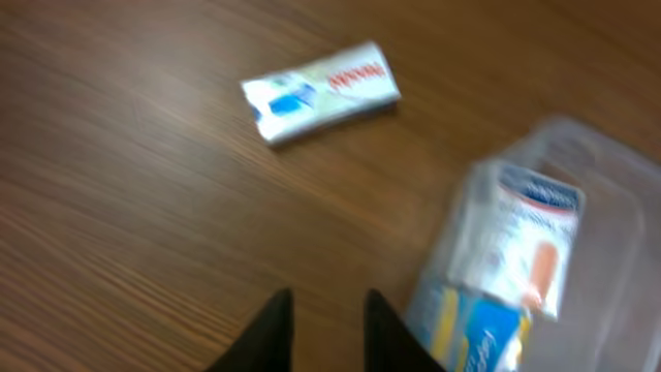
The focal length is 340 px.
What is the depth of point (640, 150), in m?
0.346
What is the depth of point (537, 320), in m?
0.314
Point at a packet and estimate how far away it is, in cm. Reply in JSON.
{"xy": [302, 98], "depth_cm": 27.3}
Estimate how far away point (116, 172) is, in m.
0.277
